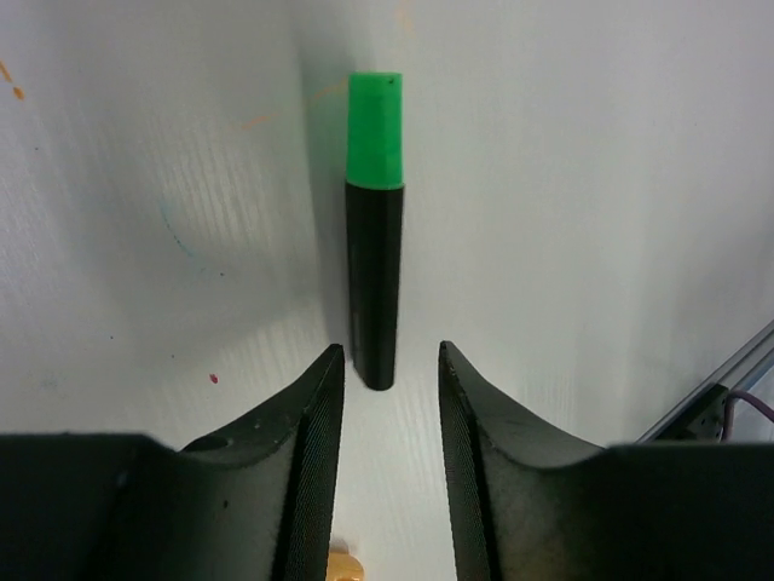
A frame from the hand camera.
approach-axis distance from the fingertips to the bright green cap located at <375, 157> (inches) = 1.6
